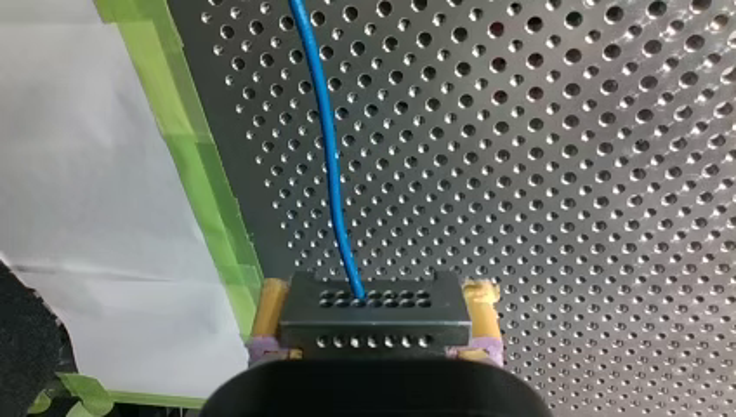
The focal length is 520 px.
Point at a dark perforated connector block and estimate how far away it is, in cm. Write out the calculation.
Pixel: (374, 322)
Edge pixels: (282, 314), (467, 316)
Size in the image = √((467 - 282)² + (316 - 314)²) = 185 px
Actual size ≈ 3.9 cm
Distance = focal length × actual size / size in the image = 520 × 3.9 / 185 = 11.0 cm
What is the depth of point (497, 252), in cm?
38.9
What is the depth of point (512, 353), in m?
0.46
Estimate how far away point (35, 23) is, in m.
0.35
